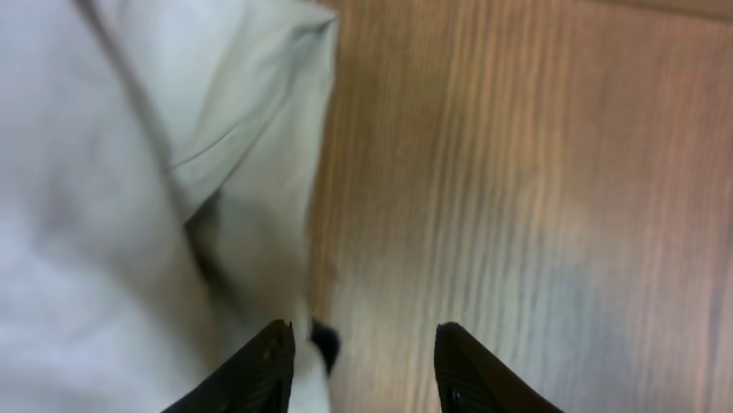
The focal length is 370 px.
Q: Between the spot at [643, 233] and the khaki trousers at [103, 207], which is nearer the lens?
A: The khaki trousers at [103, 207], it seems.
Q: How distant is the khaki trousers at [103, 207] from the spot at [186, 157], in centimeters? Round it.
A: They're about 5 cm apart.
Q: distance from camera to the spot at [383, 302], in centimeters? Round it.
A: Roughly 23 cm.
Q: What is the distance between the spot at [383, 302] and the spot at [448, 17], measured point to point, in centimeters? Round it.
A: Estimated: 18 cm.
